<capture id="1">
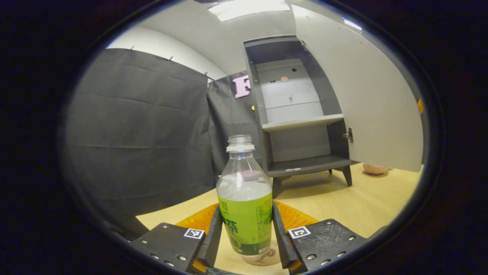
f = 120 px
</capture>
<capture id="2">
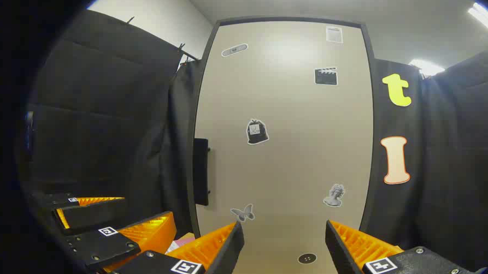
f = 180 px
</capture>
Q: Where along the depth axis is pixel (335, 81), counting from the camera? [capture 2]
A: 0.287 m
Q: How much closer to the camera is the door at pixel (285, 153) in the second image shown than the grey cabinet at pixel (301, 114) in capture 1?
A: 0.405 m
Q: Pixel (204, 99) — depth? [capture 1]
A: 1.360 m
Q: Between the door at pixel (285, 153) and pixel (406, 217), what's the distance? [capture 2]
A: 0.898 m
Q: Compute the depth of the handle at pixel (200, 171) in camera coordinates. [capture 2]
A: 0.323 m
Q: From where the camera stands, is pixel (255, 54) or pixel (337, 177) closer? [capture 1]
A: pixel (337, 177)
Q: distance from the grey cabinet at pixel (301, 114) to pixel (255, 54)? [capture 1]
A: 0.579 m
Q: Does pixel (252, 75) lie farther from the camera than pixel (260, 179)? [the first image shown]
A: yes
